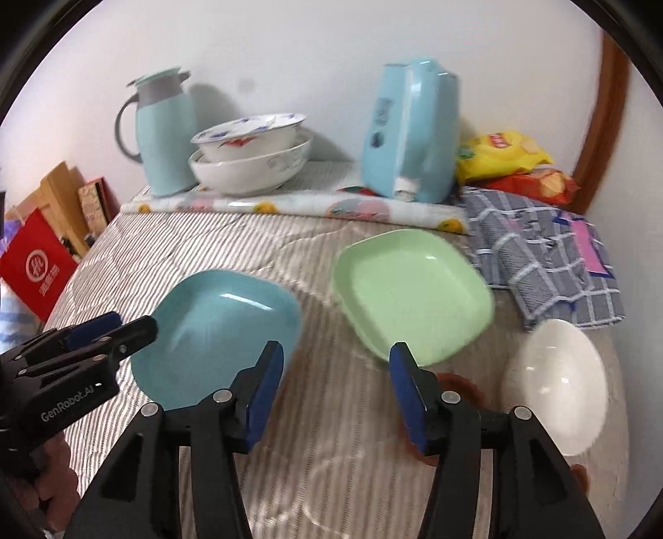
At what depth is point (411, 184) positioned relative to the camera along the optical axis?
0.308m

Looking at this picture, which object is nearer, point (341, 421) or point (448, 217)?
point (341, 421)

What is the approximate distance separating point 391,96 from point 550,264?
29.1cm

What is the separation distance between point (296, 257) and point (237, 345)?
0.120m

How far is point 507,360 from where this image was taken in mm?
203

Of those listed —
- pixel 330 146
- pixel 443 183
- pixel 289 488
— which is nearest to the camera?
pixel 289 488

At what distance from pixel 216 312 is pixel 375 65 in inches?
17.33

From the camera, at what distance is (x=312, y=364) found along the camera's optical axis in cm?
20.7

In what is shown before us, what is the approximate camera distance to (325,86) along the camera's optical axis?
349 millimetres

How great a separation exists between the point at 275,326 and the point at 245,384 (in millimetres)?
136

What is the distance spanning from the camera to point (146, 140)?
295 millimetres

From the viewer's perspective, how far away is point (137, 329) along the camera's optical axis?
4.77 inches

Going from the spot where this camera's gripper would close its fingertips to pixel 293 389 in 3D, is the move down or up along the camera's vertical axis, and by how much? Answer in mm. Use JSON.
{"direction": "down", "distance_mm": 51}

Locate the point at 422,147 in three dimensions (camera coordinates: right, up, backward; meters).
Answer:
(0.090, 0.141, -0.230)

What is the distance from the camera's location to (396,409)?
18.3 cm

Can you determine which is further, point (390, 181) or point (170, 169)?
point (170, 169)

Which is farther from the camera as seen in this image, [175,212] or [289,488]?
[175,212]

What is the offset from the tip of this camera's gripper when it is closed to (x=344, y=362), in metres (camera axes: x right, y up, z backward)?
(0.005, -0.031, -0.080)

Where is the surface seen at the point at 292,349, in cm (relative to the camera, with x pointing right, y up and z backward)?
(-3.2, -4.9, -17.9)

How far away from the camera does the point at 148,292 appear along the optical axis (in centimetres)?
25.2

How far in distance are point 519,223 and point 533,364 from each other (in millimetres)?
195

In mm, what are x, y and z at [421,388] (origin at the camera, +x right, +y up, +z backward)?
(29, -36, -79)

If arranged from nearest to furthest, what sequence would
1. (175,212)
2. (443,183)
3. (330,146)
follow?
1. (443,183)
2. (175,212)
3. (330,146)

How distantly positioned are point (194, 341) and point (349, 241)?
0.203m

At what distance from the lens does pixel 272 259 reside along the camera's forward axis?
0.932 ft

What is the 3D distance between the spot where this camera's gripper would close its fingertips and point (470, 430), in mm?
82

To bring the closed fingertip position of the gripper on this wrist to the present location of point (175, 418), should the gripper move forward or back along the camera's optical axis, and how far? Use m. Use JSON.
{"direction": "back", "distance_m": 0.066}
